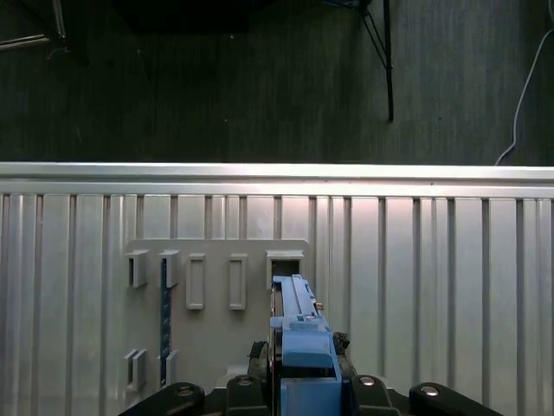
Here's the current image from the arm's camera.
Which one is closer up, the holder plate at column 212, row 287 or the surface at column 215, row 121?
The holder plate at column 212, row 287.

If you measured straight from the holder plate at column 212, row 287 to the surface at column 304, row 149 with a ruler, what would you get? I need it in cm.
90.1 centimetres.

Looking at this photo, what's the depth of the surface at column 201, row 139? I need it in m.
1.219 metres.

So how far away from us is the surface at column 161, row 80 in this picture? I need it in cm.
122.7 centimetres.

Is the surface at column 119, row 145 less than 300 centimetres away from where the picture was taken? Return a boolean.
True

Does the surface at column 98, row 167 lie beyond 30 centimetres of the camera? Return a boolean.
True

